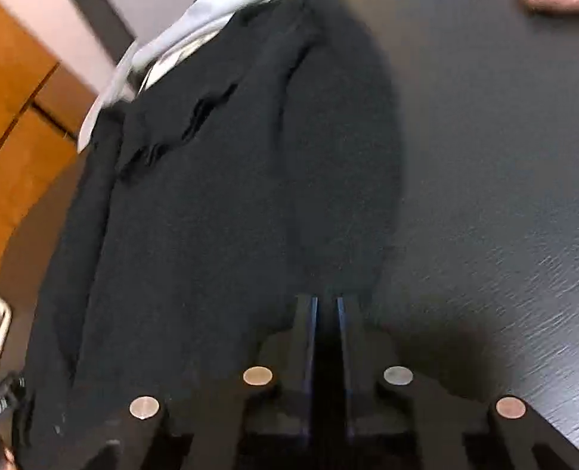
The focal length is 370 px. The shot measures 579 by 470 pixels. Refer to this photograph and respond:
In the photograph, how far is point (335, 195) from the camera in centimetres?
19.3

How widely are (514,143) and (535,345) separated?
9.7 centimetres

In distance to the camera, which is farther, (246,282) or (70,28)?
(70,28)

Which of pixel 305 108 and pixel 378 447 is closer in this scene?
pixel 378 447

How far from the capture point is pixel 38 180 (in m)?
1.096

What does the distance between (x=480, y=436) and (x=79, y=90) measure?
1.770 meters

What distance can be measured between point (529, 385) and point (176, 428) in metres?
0.114

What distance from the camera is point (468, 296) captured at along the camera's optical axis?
133mm

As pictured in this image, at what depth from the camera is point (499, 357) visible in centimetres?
11.5

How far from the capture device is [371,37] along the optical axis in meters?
0.256

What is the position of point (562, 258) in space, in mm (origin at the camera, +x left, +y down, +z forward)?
(-106, 11, 116)

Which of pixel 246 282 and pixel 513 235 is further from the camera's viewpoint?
pixel 246 282

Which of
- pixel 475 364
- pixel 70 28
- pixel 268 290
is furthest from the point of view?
pixel 70 28

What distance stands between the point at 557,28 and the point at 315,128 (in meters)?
0.178

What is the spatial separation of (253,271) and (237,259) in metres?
0.015

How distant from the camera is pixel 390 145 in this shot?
0.192m

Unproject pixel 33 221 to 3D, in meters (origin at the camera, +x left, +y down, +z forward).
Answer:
(0.519, -0.016, 0.611)

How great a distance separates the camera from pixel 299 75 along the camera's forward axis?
0.264 m

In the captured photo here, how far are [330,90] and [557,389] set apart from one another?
0.728 feet

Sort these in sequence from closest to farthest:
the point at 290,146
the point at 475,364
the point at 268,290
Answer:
the point at 475,364, the point at 268,290, the point at 290,146

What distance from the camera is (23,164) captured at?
1.052 meters

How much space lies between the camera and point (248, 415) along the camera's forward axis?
74 mm

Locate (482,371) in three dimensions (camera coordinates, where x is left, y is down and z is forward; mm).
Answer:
(-69, 52, 116)
